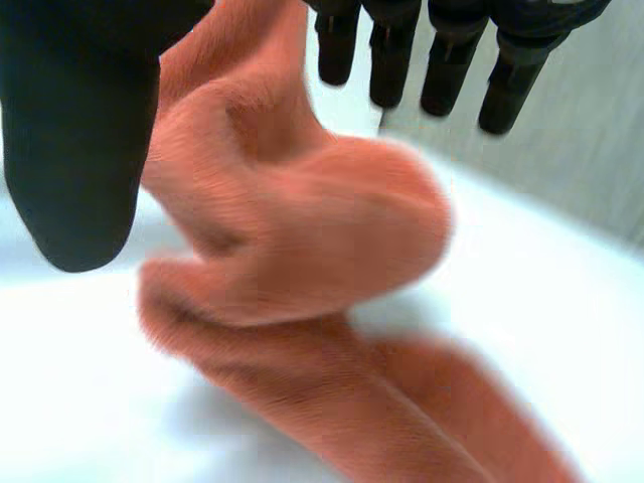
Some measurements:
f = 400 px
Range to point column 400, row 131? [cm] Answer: 92.6 centimeters
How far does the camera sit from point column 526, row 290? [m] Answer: 0.453 meters
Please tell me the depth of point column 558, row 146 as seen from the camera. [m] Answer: 0.651 meters
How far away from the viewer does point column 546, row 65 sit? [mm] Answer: 643 millimeters
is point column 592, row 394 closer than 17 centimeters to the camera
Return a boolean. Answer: False
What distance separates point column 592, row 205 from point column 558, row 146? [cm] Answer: 11.0 centimeters
